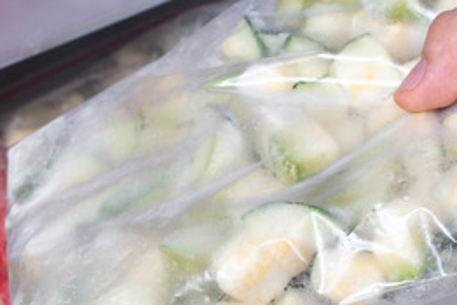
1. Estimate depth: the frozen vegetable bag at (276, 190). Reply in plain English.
I'd say 74.0 centimetres.
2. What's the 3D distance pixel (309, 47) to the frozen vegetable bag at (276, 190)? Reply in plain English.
Straight line: 8.0 centimetres.
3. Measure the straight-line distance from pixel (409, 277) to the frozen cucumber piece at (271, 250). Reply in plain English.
Estimated: 5.2 centimetres.
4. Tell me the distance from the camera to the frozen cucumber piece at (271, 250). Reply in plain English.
Depth: 70.6 centimetres.
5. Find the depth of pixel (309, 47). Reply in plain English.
Roughly 79.2 centimetres from the viewpoint.
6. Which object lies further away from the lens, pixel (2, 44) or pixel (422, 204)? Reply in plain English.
The more distant is pixel (2, 44).
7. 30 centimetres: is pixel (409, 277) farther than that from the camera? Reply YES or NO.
YES
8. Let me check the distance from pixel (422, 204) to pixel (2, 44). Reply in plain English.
I'd say 21.2 centimetres.
